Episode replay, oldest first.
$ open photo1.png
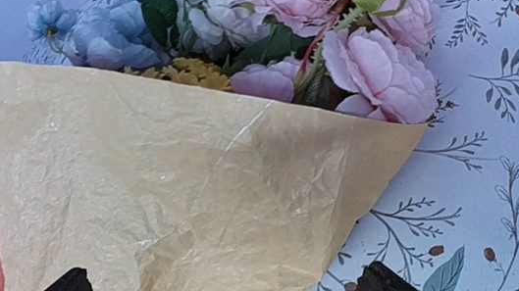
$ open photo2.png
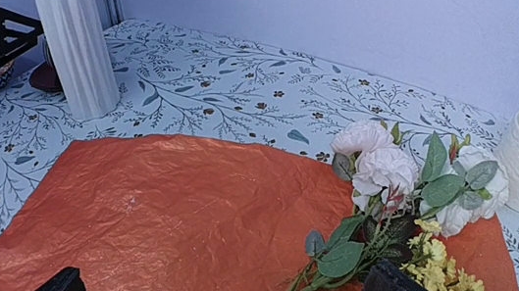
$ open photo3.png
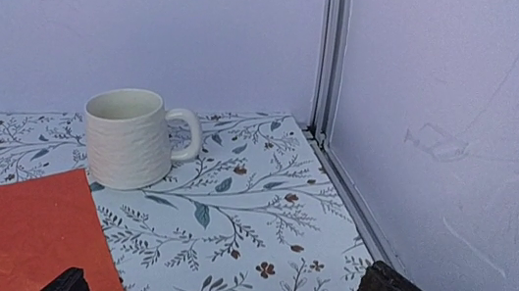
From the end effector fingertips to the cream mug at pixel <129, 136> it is 252 mm.
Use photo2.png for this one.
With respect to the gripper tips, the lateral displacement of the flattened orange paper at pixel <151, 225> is 65 mm left.
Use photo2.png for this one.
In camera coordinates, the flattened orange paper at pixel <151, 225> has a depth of 295 mm.
